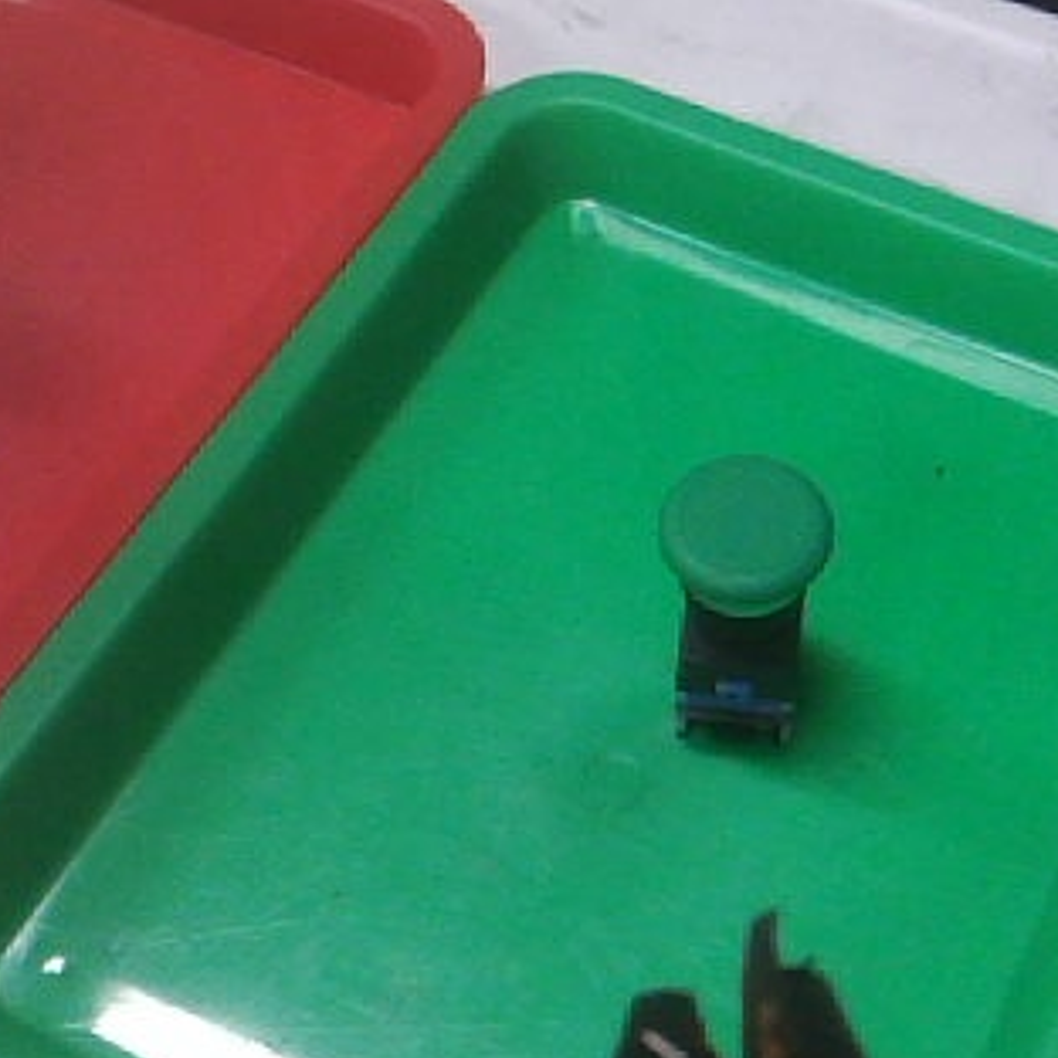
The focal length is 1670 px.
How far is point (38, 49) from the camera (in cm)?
53.4
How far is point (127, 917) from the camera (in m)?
0.390
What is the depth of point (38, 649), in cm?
39.5
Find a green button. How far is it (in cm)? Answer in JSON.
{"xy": [751, 527], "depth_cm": 35.9}
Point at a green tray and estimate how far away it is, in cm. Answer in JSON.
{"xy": [276, 920], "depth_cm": 39.1}
